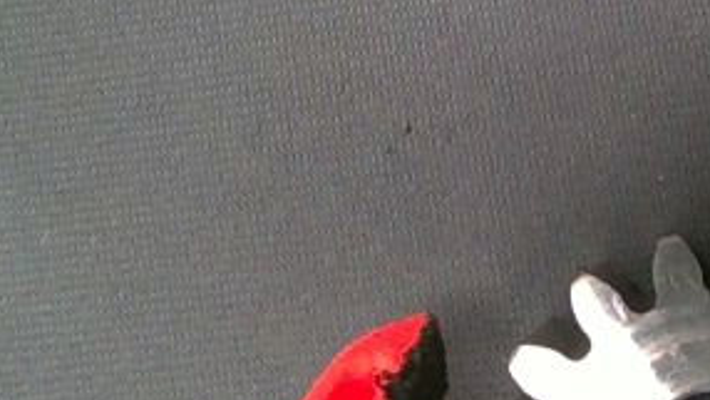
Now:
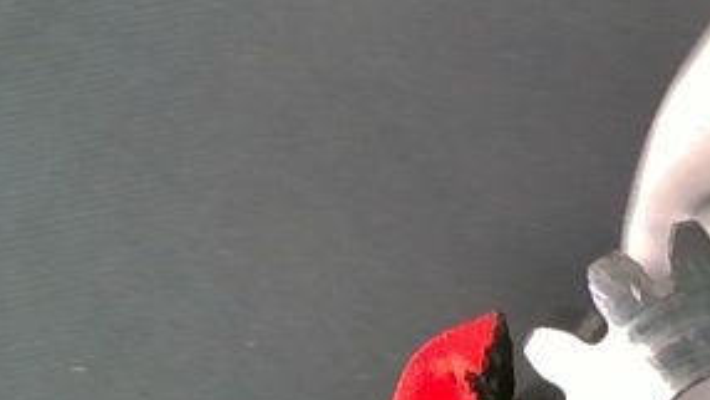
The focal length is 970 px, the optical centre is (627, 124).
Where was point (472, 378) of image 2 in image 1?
on the gripper
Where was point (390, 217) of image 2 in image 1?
out of view
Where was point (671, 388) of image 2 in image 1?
moved
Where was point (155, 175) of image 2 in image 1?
out of view
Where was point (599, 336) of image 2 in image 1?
on the gripper
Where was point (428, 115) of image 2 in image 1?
out of view
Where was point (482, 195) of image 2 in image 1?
out of view
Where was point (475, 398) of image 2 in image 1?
on the gripper
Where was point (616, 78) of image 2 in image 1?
out of view
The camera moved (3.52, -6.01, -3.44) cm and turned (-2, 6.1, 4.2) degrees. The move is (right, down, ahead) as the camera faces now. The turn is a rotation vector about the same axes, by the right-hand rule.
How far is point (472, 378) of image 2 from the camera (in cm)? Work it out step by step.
Match in image 1: it moves with the camera, so can't triangulate
Estimated depth ≈ 8.4 cm
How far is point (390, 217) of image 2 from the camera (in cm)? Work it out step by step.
Match in image 1: out of view, so can't triangulate
Estimated depth ≈ 14.7 cm
